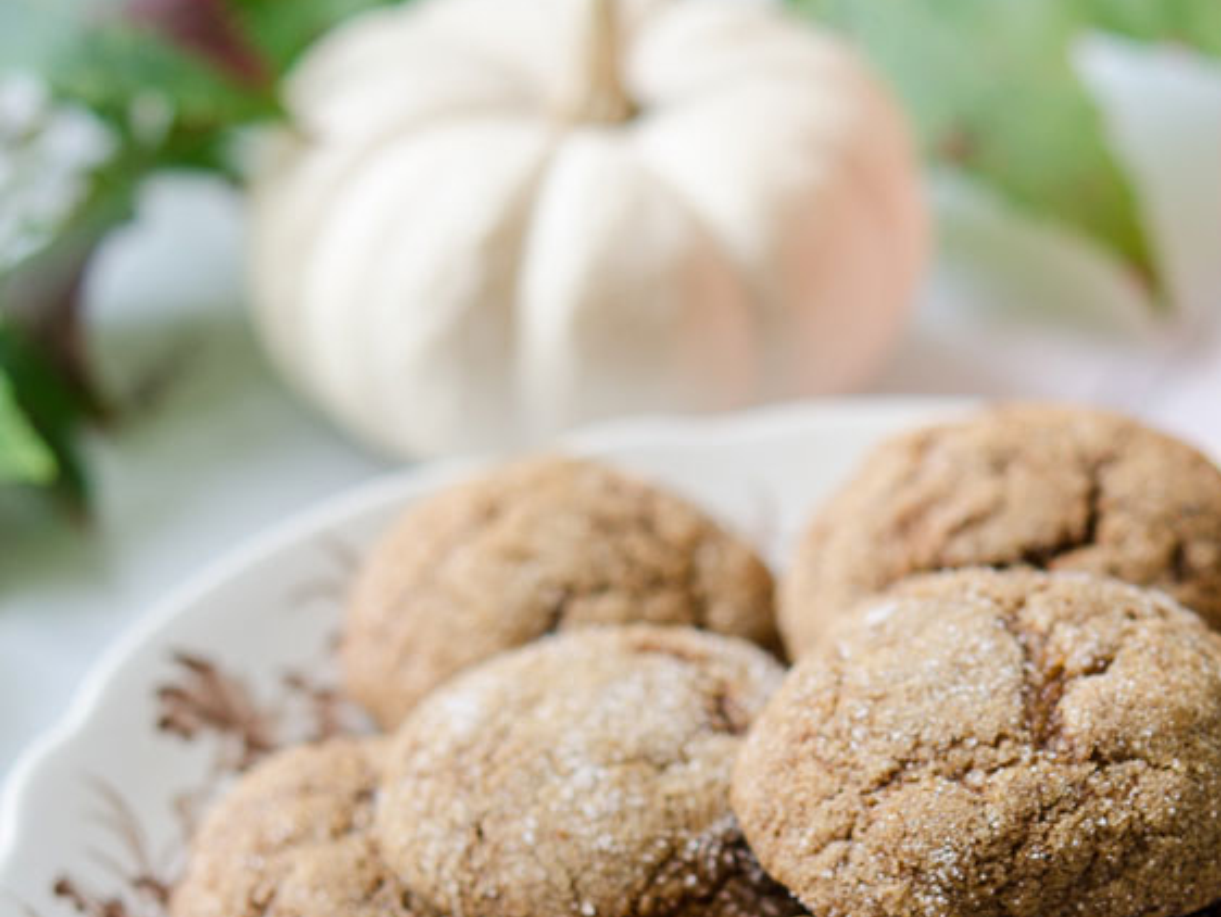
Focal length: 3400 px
[request] Need the closer of the sugar-coated cookie at x=1013, y=763 and the white mini pumpkin to the camera.
[reply] the sugar-coated cookie
[request] how far between the sugar-coated cookie at x=1013, y=763 and the white mini pumpkin at x=576, y=207
Use m.
[reply] about 0.159 m
